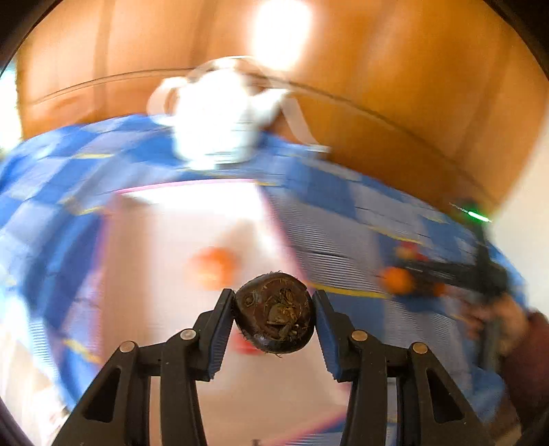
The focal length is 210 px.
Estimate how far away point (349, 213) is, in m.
0.35
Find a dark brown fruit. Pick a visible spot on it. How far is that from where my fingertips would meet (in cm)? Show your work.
Where the fingertips would meet: at (272, 294), depth: about 13.1 cm
Dark brown fruit: at (273, 305), depth: about 10.2 cm
Forward = object depth - fingertip depth = 10.2 - 13.1 = -2.9 cm
Right of the fingertips: about 0.1 cm
Down from the fingertips: about -0.1 cm
Straight-line distance = sqrt(forward^2 + right^2 + down^2) = sqrt((-2.9)^2 + 0.1^2 + (-0.1)^2) = 2.9 cm
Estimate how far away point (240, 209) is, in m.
0.28
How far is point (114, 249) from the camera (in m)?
0.19
